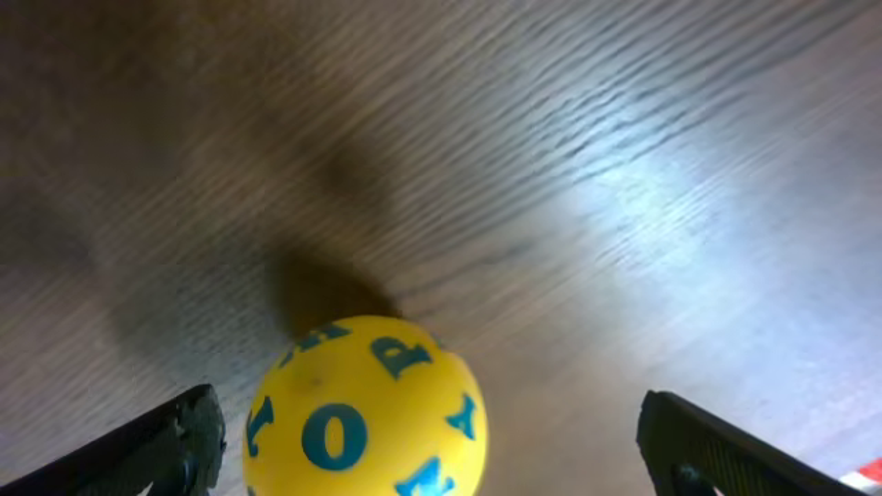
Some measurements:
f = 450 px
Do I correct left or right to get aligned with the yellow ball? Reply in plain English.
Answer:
I'm going with left.
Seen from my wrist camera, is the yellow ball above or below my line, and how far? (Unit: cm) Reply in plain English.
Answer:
Estimate: 0.4 centimetres down.
